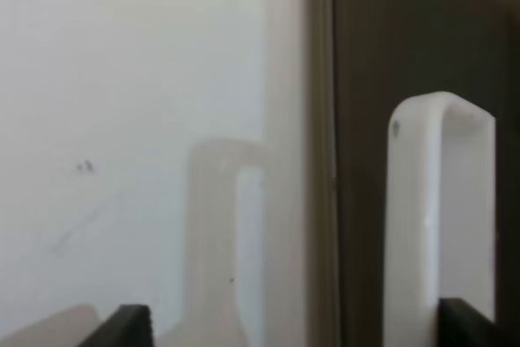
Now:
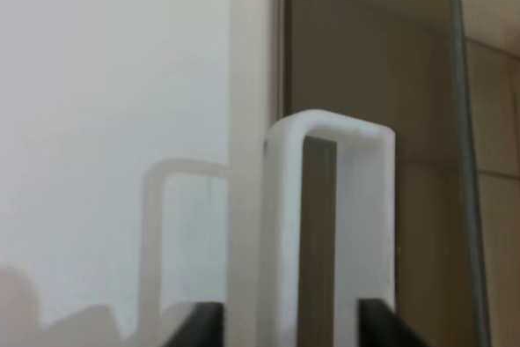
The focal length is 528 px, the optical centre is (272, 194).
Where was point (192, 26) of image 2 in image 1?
out of view
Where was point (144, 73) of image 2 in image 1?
out of view
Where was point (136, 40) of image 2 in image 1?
out of view
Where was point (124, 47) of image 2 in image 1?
out of view
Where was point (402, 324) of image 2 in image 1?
on the gripper
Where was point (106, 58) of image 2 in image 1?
out of view
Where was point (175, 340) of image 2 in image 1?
on the gripper
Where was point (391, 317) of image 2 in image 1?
on the gripper
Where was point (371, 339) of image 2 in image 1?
on the gripper
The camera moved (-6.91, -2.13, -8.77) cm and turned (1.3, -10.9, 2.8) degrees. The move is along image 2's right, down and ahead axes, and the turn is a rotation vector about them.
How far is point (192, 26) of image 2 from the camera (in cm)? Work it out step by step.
In image 1: out of view, so can't triangulate
Depth by eye ≈ 19.3 cm
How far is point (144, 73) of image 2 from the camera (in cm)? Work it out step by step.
In image 1: out of view, so can't triangulate
Depth by eye ≈ 17.8 cm
